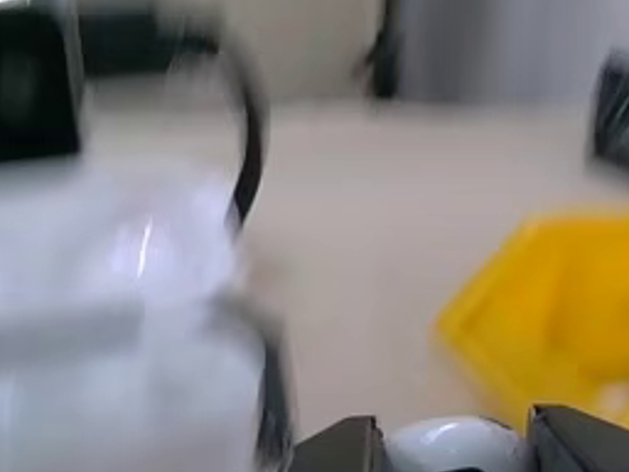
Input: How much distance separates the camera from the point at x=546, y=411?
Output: 3.7 in
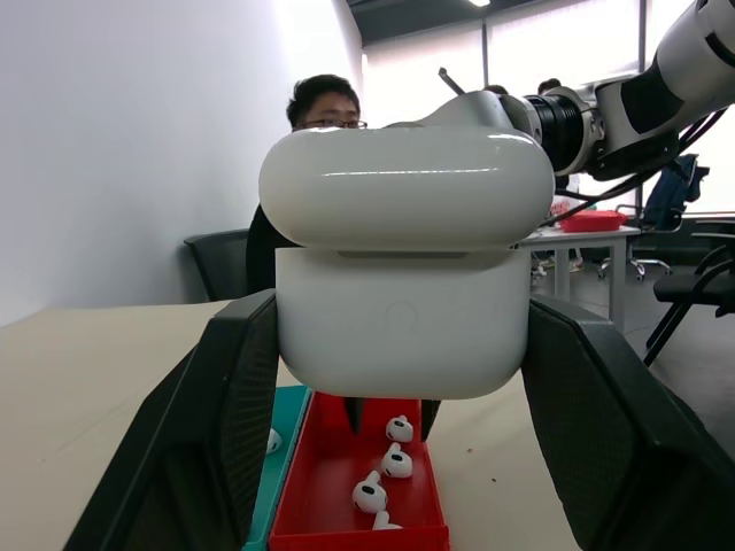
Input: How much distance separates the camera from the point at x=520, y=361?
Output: 3.6 in
